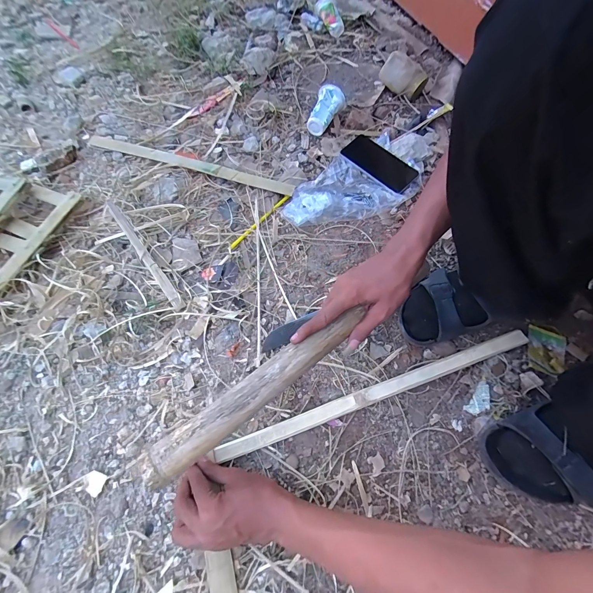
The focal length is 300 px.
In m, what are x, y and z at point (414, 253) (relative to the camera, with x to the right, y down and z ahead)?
(0.141, -0.051, 0.361)

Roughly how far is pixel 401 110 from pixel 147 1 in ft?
3.319

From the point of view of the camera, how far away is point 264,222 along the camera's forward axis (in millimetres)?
598

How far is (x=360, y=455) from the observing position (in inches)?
15.94

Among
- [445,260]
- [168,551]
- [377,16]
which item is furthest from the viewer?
[377,16]

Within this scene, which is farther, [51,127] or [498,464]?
[51,127]

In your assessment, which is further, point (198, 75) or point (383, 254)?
point (198, 75)

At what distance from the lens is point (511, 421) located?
396mm

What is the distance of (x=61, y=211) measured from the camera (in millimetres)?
553

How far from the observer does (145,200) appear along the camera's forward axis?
0.621 meters

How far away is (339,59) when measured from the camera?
0.850m

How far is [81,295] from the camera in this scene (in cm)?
49.1

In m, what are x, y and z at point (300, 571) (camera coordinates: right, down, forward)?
(0.004, 0.314, 0.345)

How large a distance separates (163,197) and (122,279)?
194 mm

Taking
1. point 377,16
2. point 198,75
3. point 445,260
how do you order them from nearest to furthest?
point 445,260
point 198,75
point 377,16

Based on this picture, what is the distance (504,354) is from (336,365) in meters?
0.247

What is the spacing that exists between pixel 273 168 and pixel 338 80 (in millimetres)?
339

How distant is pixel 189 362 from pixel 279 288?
18.6 cm

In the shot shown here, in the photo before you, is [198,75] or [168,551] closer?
[168,551]

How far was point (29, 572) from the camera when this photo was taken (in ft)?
1.149

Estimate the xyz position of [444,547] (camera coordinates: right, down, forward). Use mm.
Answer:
(114, 193, 233)

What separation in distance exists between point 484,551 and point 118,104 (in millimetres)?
1041

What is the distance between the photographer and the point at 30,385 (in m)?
0.449
